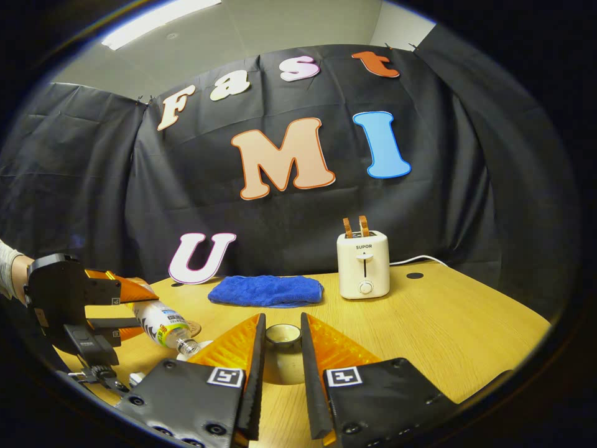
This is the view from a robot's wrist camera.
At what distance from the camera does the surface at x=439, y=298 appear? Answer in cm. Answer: Approx. 34.9cm.
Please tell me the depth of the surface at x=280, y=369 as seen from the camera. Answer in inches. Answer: Approx. 3.6in.
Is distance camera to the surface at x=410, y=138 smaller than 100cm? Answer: Yes.
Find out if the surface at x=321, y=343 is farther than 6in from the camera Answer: No.
